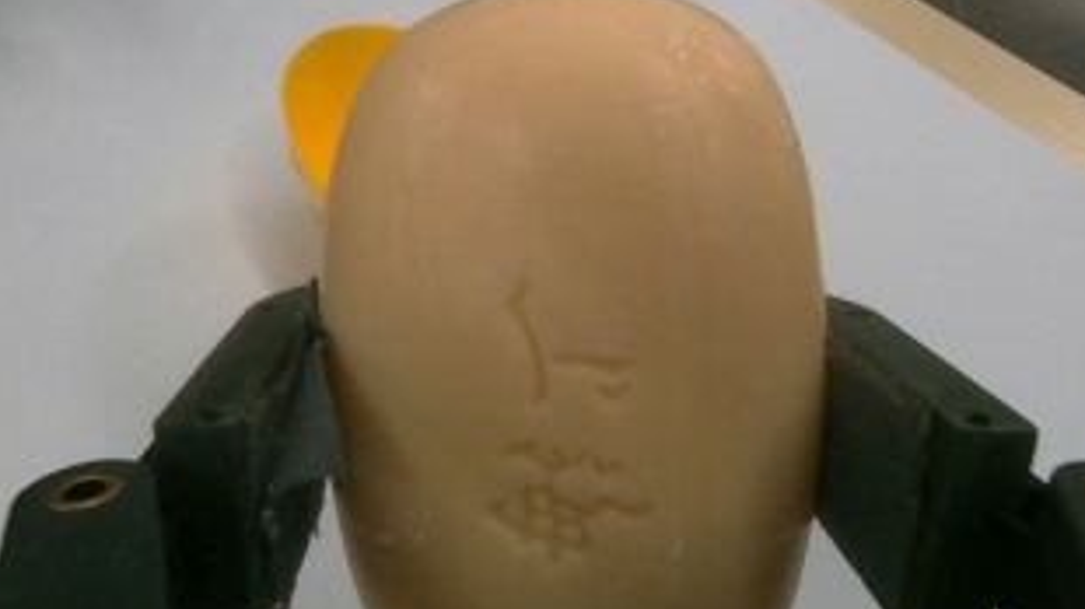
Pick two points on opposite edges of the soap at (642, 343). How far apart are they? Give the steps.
Real size: about 5.4 cm
Edges: (334, 343), (820, 343)
Size in pixels = 820 - 334 = 486 px
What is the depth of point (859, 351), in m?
0.082
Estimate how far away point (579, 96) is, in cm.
7.5
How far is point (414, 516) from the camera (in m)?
0.081
